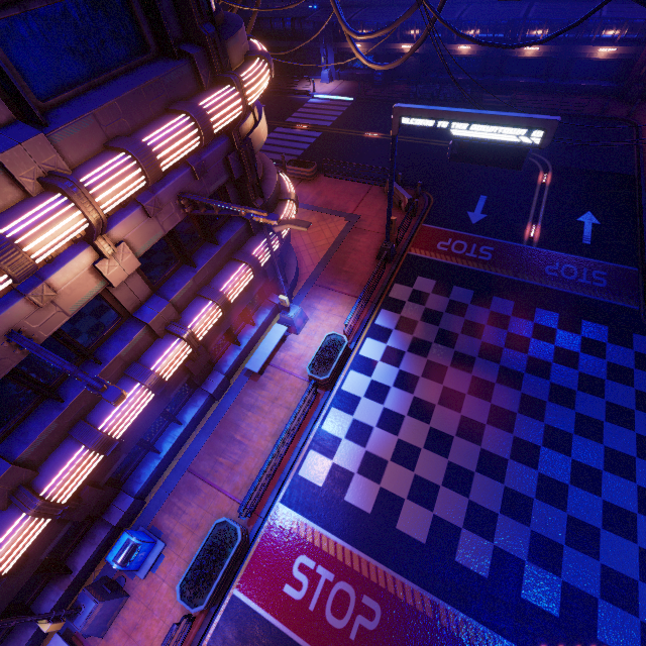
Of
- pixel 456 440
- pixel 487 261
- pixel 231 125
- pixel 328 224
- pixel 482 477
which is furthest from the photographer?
pixel 328 224

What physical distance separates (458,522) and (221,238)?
1212cm

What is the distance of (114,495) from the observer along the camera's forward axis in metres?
10.7

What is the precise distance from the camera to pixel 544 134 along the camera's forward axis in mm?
10305

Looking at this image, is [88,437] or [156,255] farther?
[156,255]

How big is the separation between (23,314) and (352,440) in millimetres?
10172

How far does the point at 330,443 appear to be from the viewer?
1213 centimetres

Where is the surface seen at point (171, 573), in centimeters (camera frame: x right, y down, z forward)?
(-475, 784, 1010)

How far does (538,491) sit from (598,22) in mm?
32678

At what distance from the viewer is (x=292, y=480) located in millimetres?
11508

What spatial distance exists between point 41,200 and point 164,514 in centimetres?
1028

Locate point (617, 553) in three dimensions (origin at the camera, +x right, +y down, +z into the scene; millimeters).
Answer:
(8590, 6733, 9430)

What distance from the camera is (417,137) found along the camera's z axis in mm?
25281

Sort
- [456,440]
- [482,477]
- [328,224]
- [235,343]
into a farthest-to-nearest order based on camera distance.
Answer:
[328,224] → [235,343] → [456,440] → [482,477]

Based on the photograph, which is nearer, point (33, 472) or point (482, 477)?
point (33, 472)

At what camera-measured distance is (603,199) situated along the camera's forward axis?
18.7 metres

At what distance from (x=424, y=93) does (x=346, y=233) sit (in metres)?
19.3

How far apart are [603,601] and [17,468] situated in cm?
1523

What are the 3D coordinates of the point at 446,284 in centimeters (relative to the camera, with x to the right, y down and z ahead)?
(618, -194, 1616)

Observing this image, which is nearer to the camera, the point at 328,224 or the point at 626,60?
the point at 328,224

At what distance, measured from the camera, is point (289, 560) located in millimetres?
10141

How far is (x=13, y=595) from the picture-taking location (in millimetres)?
8172

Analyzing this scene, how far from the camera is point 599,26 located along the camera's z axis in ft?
76.5
